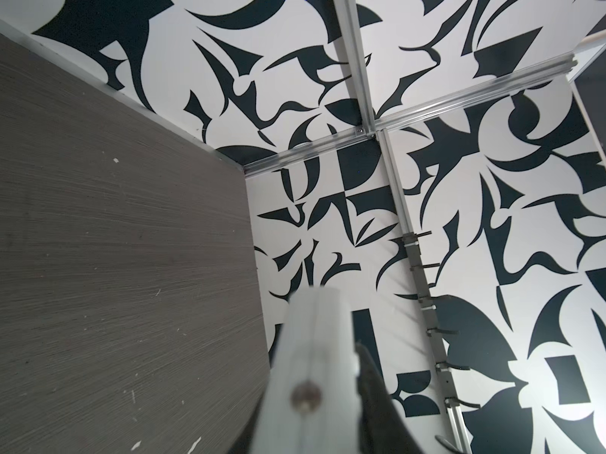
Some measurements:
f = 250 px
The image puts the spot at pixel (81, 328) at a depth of thirty-four centimetres.
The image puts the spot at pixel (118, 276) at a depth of forty centimetres.
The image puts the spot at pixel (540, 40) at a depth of fifty-two centimetres.
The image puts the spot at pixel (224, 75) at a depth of fifty centimetres.
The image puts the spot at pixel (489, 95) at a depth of sixty-five centimetres.
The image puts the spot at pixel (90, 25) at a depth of thirty-seven centimetres.
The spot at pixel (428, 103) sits sixty-eight centimetres from the camera.
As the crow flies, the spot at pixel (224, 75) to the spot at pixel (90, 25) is nineteen centimetres.
